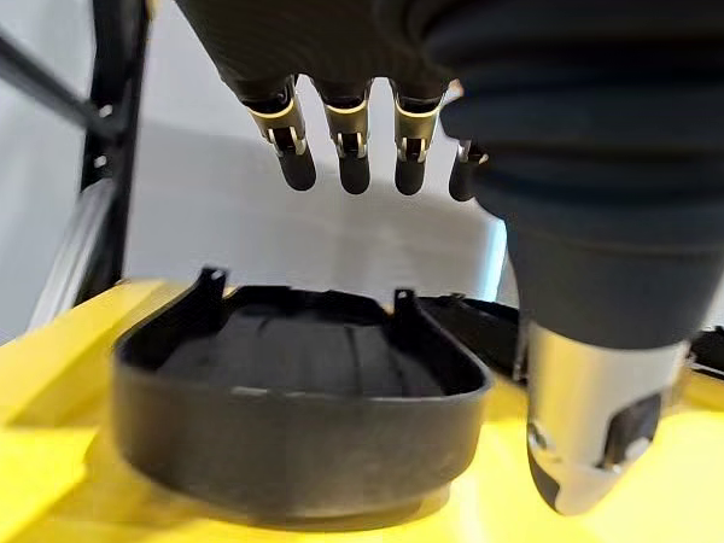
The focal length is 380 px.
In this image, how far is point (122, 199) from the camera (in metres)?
0.533

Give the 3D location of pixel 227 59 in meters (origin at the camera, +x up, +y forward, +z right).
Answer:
(0.050, 0.093, -0.032)

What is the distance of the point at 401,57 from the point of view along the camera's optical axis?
0.083 metres

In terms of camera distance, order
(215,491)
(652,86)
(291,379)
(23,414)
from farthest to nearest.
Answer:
(291,379) → (23,414) → (215,491) → (652,86)

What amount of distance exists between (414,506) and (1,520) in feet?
0.436

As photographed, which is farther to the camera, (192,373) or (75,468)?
(192,373)

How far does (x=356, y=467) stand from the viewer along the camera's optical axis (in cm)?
11.1

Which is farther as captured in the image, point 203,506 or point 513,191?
point 203,506

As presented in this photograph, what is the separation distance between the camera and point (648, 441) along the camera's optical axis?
73 millimetres

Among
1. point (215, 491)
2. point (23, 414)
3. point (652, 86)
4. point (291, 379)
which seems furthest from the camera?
point (291, 379)

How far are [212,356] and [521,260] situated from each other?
0.652 ft

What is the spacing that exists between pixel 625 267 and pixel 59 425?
0.660 ft

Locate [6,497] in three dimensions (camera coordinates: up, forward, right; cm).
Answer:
(-7.2, 11.7, -11.3)

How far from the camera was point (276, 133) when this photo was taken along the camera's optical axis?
163mm

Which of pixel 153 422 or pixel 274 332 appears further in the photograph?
pixel 274 332

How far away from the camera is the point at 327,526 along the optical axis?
0.124 metres

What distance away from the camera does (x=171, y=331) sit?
20.2 centimetres

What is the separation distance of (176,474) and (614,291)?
0.126 meters

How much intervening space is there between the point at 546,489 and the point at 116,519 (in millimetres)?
126

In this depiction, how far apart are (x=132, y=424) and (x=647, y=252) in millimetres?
138

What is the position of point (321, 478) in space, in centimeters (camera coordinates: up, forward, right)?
(-6.2, 11.0, -1.2)

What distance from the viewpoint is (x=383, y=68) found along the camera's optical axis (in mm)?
88

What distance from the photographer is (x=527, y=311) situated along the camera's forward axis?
75 millimetres
